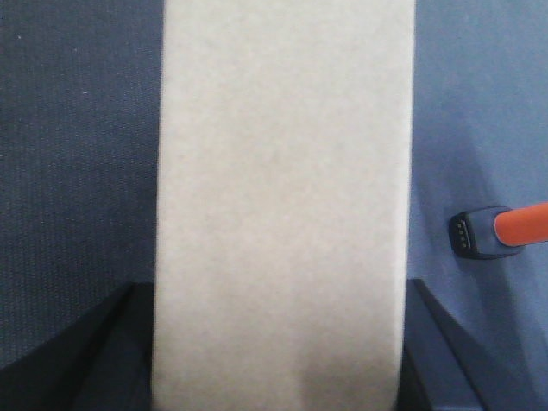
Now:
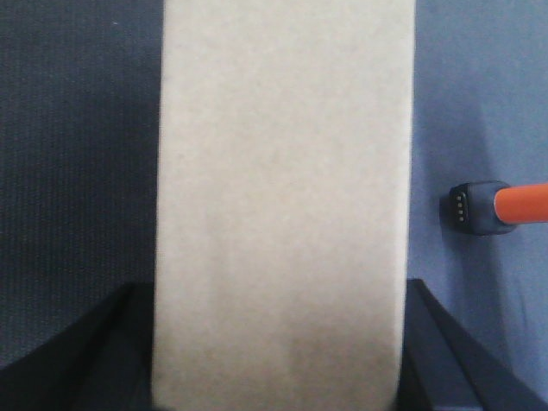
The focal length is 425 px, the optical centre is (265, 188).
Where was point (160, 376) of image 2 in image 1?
moved
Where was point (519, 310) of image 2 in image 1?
[533, 332]
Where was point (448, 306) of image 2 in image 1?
hidden
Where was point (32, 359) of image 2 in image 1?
on the gripper
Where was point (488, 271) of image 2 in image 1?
[496, 295]
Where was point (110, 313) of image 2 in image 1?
on the gripper
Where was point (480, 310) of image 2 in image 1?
[492, 335]
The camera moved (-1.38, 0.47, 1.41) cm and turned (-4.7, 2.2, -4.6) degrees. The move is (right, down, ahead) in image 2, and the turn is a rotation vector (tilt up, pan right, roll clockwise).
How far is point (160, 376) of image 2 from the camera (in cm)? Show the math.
In image 1: it moved, so can't triangulate
Depth by eye ≈ 7.5 cm
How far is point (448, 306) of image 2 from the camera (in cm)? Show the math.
In image 1: hidden, so can't triangulate
Depth by eye ≈ 31.9 cm
